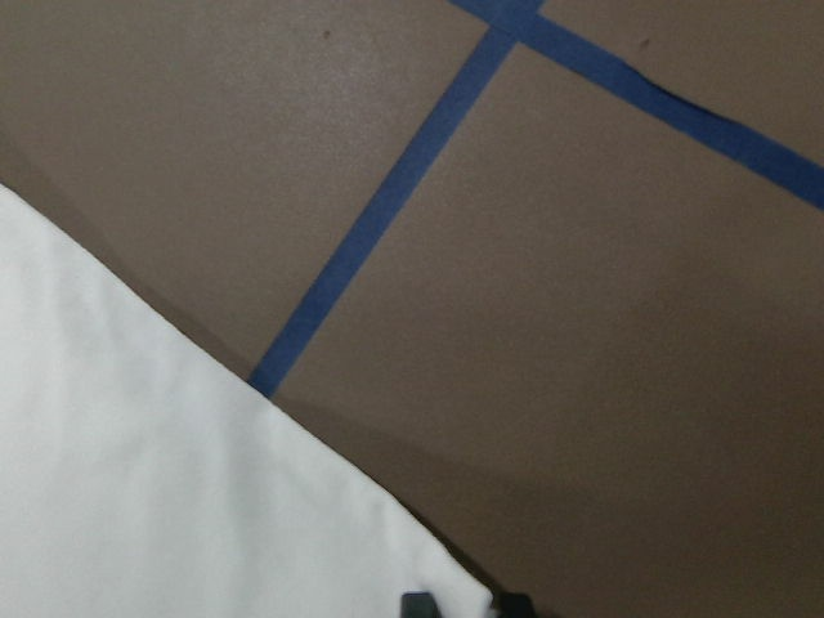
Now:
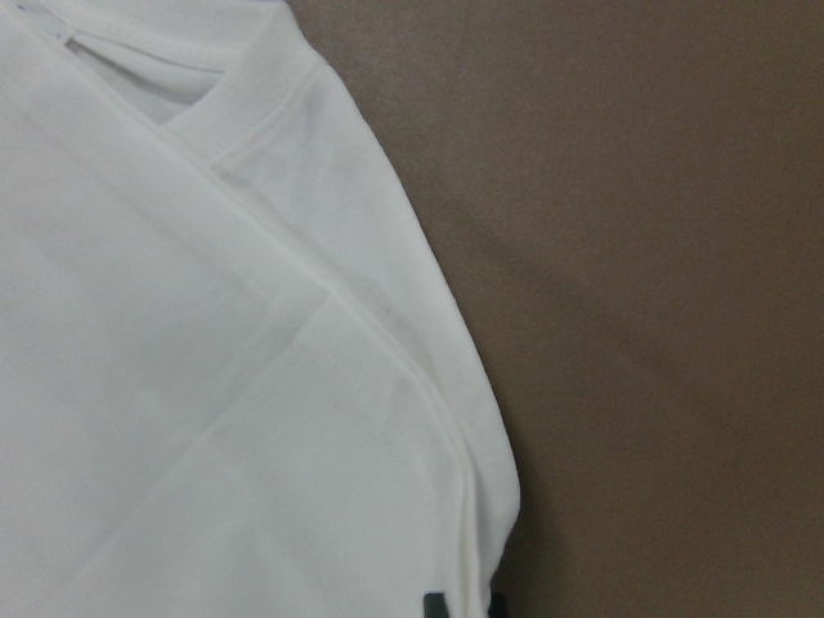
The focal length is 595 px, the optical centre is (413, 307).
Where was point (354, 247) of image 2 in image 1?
out of view
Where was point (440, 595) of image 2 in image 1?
moved
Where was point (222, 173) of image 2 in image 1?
out of view
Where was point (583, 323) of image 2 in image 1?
out of view
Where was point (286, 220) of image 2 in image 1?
out of view
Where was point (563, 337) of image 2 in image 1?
out of view
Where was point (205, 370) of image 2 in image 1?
out of view
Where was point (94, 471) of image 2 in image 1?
out of view
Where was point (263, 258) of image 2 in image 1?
out of view
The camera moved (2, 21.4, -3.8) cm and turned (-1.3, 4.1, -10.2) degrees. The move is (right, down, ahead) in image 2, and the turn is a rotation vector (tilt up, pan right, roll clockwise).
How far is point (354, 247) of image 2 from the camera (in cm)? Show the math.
Same point in image 1: out of view, so can't triangulate
Estimated depth ≈ 18.9 cm
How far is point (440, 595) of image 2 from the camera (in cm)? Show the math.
Same point in image 1: it moved, so can't triangulate
Estimated depth ≈ 15.2 cm
